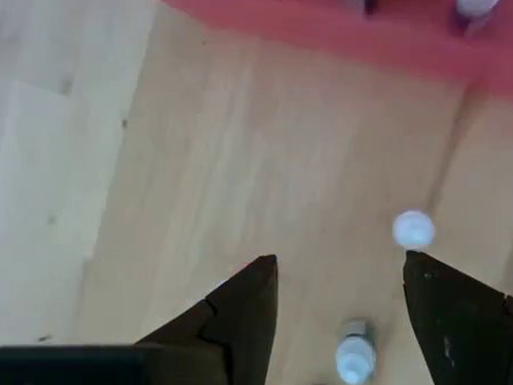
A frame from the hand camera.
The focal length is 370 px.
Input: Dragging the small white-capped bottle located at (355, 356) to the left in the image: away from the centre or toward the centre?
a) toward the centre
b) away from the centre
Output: a
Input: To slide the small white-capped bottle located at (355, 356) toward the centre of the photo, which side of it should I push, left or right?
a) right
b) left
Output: a
